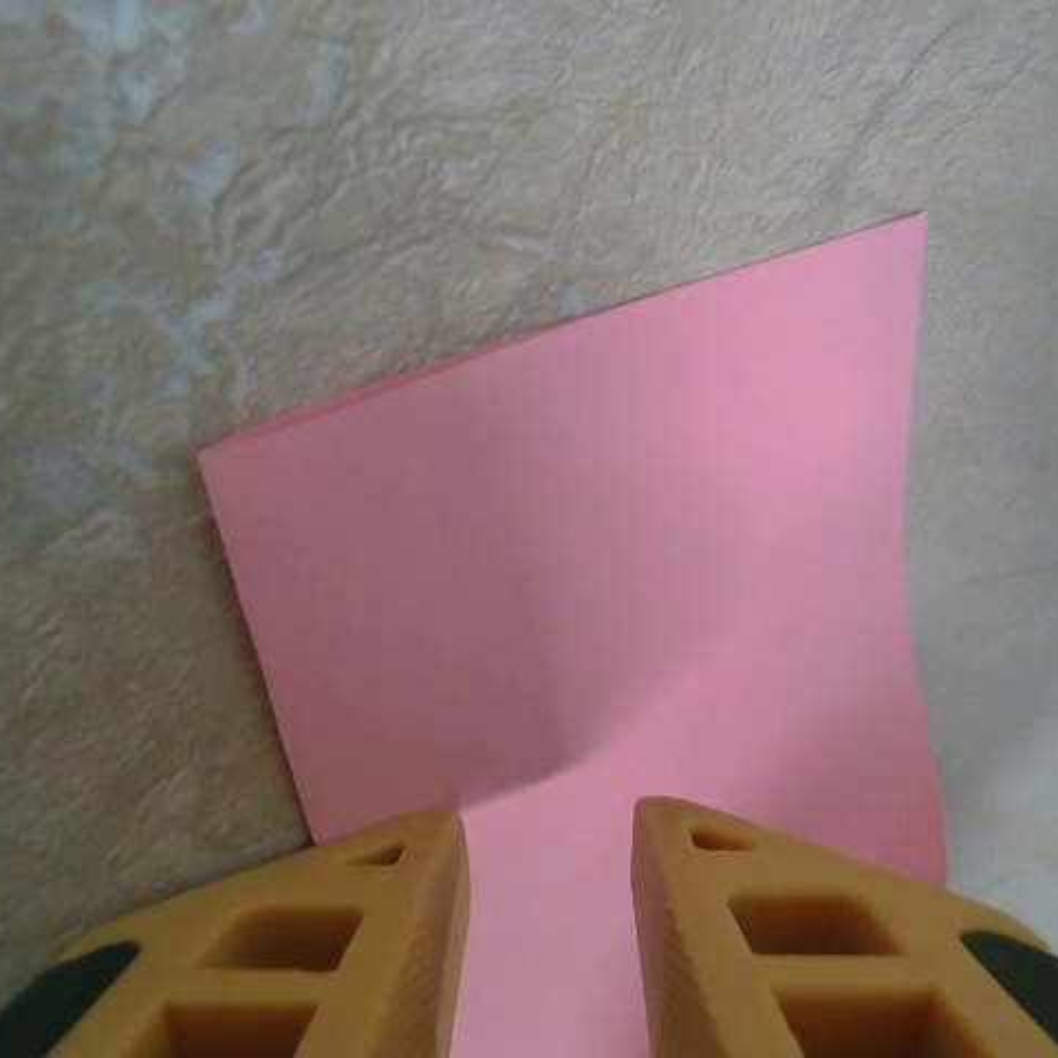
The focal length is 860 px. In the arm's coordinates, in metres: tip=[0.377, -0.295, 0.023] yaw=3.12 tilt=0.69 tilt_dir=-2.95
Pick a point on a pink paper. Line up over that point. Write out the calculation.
Pink paper: pixel (576, 571)
Going straight down, the gripper lands at: (510, 814)
Error right in the picture: about 0.008 m
Error up in the picture: about 0.028 m
Picture right, in the arm's axes = (cos(yaw), sin(yaw)) = (cos(3.12), sin(3.12)) = (-1.000, 0.022)
Picture up, in the arm's axes = (-sin(yaw), cos(yaw)) = (-0.022, -1.000)
Move = error right * picture right + error up * picture up = 0.008 * (-1.000, 0.022) + 0.028 * (-0.022, -1.000) = (-0.009, -0.028) m
New position = tip + move = (0.377, -0.295) + (-0.009, -0.028) = (0.368, -0.323) m
Length of the move = sqrt((-0.009)^2 + (-0.028)^2) = 0.029 m
Lined up before the move (within 0.02 m)? 0.029 >= 0.02, so no
